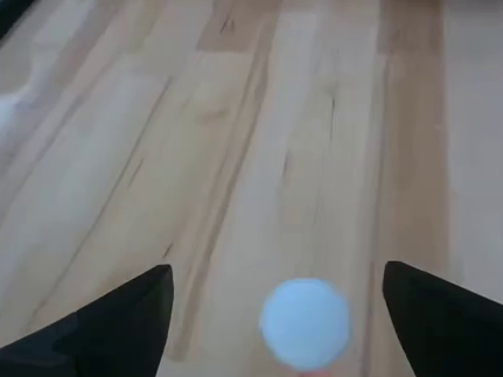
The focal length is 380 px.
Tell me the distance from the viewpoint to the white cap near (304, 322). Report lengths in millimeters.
108 millimeters.
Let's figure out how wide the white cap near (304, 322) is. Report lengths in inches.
1.0 inches.
